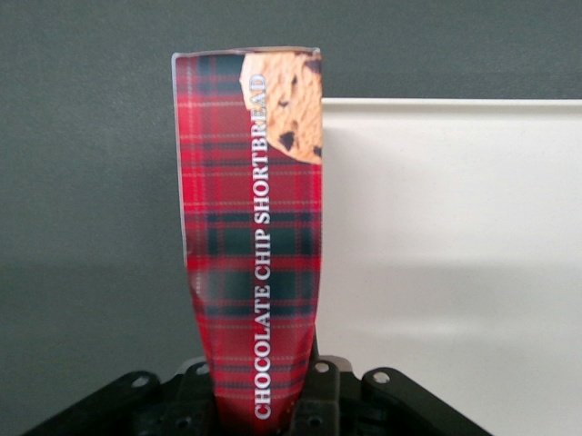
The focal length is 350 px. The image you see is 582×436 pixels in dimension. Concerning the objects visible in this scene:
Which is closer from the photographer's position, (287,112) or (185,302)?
(287,112)

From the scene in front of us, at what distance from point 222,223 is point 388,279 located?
151mm

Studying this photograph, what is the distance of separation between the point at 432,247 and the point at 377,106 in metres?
0.094

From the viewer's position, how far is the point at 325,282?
0.224 m

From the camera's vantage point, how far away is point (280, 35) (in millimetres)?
210

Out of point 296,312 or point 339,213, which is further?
point 339,213

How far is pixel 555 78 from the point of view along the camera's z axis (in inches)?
8.40

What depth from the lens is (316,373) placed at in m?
0.112

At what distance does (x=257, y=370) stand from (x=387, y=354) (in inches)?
5.85

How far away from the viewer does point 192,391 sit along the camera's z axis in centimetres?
10.4

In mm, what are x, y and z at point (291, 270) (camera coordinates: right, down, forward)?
(-1, 14, 104)

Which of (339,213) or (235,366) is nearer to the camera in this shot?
(235,366)

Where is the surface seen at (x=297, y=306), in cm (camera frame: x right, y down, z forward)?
(0.1, 2.5, 10.5)

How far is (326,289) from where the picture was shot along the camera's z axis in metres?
0.225

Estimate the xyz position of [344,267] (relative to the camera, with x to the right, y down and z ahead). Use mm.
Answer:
(32, 28, 224)

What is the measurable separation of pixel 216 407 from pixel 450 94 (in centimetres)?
20.9

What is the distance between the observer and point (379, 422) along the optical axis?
4.04 inches

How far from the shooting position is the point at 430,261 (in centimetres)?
22.5

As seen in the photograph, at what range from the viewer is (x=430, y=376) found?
0.232 meters

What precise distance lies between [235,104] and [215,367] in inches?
3.07

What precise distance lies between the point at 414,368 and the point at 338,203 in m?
0.120
